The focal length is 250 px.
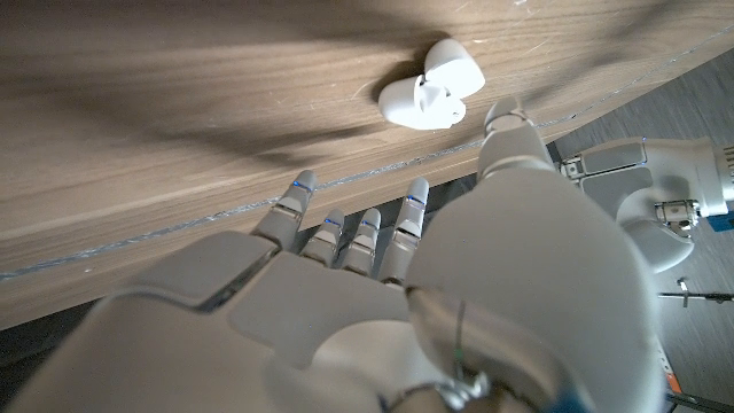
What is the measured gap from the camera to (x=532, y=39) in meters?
0.166

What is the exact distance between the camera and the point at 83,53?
0.076 m

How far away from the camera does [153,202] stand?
17.7 cm

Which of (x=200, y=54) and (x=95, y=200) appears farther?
(x=95, y=200)

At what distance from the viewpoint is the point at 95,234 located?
0.628 feet

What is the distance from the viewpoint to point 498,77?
7.82 inches

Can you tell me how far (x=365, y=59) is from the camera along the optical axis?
0.406ft

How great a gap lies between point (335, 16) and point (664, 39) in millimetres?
368

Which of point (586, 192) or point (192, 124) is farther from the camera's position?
point (586, 192)

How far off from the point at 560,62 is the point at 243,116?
0.251 meters

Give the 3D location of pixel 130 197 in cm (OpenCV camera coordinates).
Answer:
(-15.2, -1.0, 16.0)

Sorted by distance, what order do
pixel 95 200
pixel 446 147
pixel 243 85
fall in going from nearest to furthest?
pixel 243 85 < pixel 95 200 < pixel 446 147

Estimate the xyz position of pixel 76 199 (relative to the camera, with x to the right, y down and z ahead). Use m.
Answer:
(-0.163, -0.008, 0.141)

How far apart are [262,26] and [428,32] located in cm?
7.7

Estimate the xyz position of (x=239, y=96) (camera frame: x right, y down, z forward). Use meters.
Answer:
(-0.060, -0.050, 0.115)

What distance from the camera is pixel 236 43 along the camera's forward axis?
0.092 meters

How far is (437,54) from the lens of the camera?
0.125 meters

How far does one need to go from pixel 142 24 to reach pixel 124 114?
43 mm

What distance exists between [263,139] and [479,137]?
30.0cm

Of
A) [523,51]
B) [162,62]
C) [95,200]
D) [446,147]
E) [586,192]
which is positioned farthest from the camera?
[446,147]

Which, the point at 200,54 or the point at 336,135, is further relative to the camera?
the point at 336,135

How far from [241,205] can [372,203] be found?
31.7 cm

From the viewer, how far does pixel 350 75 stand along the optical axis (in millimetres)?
131
